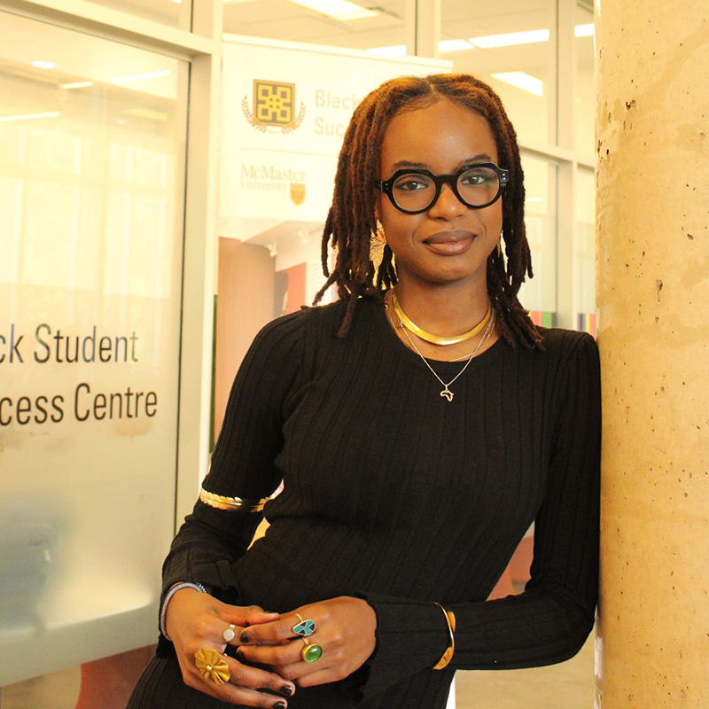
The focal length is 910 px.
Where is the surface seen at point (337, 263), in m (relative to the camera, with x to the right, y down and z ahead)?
(-0.03, -0.17, 1.71)

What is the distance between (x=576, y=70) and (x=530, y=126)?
0.69 m

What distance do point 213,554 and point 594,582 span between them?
0.64 metres

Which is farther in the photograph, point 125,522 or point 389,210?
point 125,522

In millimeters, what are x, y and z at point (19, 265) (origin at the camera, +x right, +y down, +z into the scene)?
(-1293, -343, 3496)

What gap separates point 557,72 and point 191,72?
10.9ft

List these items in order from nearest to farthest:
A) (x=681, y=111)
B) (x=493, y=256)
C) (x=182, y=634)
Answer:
(x=681, y=111), (x=182, y=634), (x=493, y=256)

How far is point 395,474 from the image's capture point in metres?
1.38

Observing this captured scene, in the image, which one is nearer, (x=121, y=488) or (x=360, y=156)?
(x=360, y=156)

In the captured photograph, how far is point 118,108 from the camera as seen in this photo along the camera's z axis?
3.86m

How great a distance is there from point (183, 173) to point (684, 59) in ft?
10.7

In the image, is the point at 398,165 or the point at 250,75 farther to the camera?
the point at 250,75

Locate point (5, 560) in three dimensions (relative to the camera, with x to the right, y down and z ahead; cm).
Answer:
(-133, 79, 346)

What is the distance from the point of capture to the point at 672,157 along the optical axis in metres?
1.10

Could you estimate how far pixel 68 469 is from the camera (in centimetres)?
362

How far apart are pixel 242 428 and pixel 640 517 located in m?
0.72

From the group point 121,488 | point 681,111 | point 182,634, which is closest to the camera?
point 681,111

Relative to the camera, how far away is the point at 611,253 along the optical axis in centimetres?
124

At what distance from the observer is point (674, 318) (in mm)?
1091

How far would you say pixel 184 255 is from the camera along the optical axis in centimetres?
410

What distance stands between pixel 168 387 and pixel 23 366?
71 cm

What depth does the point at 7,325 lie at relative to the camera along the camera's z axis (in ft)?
11.3

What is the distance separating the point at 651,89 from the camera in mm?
1132
